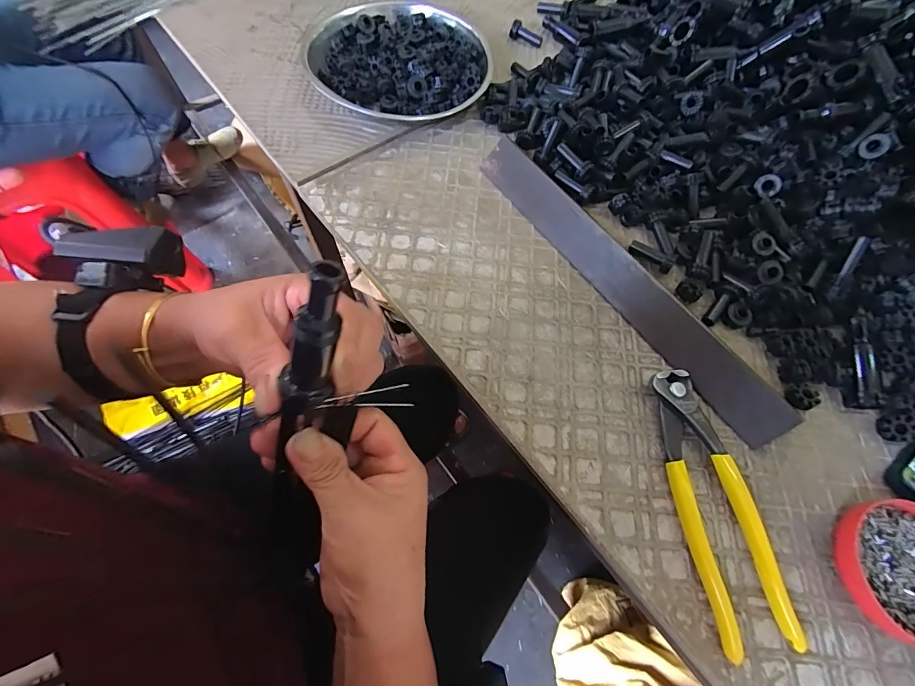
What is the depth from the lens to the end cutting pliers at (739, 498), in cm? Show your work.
Edges: (685, 371), (789, 644)
Actual span across the line of sight: about 18.9 cm
Span in pixels = sqrt((789 - 685)^2 + (644 - 371)^2) = 292 px
Focal length: about 410 px
Depth = focal length * actual span / span in pixels = 410 * 18.9 / 292 = 26.5 cm
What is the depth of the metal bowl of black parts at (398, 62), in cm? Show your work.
Edges: (305, 62), (492, 62)
Actual span across the line of sight: about 19.2 cm
Span in pixels = 492 - 305 = 187 px
Depth = focal length * actual span / span in pixels = 410 * 19.2 / 187 = 42.1 cm
